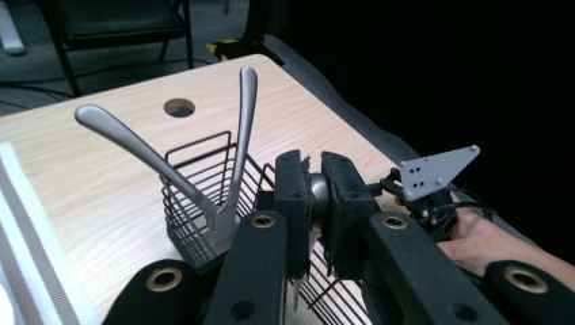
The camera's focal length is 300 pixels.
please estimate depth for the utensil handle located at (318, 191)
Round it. The camera is 0.09 metres from the utensil handle located at (318, 191).
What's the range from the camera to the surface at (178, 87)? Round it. It's 0.51 metres away.
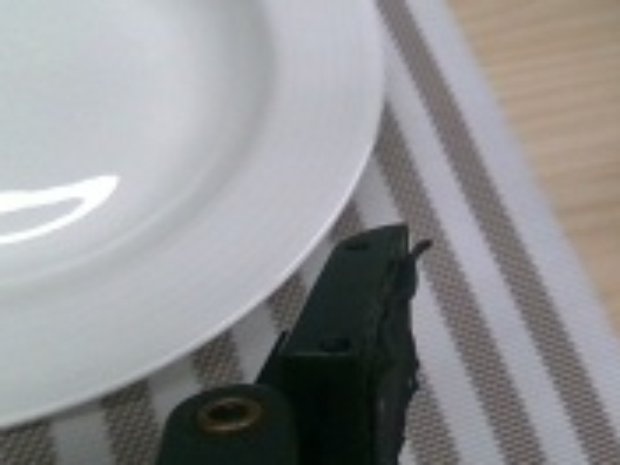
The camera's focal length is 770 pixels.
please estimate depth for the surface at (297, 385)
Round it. The camera is 0.08 metres from the surface at (297, 385).
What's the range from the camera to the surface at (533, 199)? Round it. It's 0.24 metres away.
